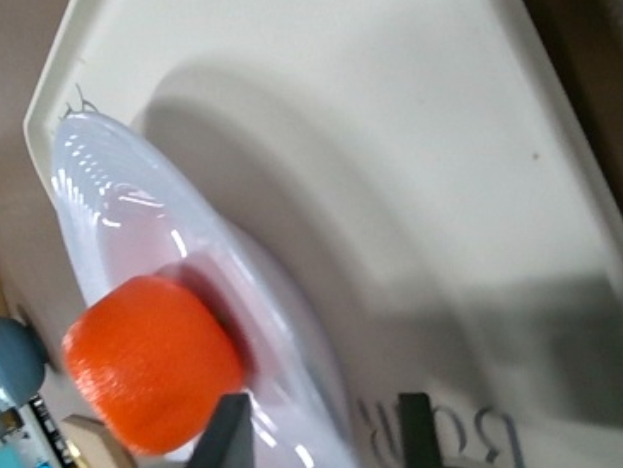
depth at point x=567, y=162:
12.0 cm
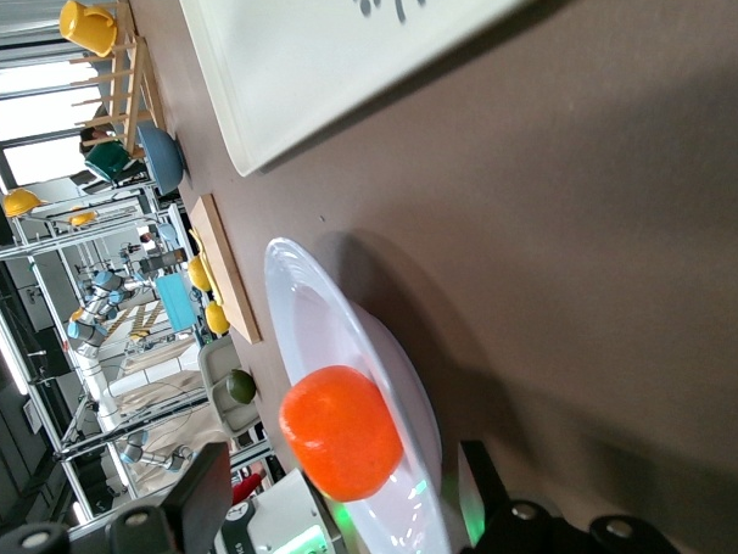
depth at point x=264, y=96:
30.0 cm
